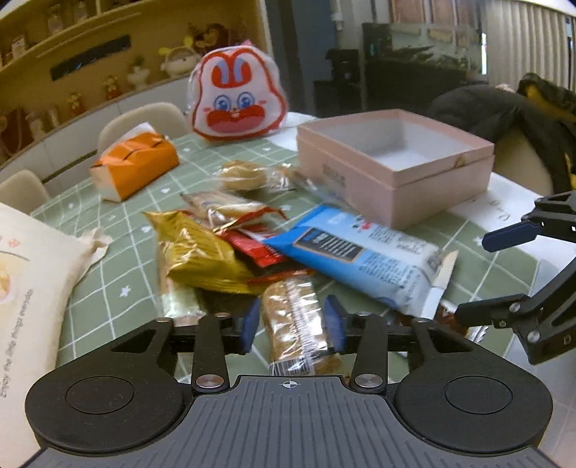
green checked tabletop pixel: 108,273
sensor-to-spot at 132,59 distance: 99.8 centimeters
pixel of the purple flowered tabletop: not in the image
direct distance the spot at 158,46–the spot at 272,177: 137.8 centimeters
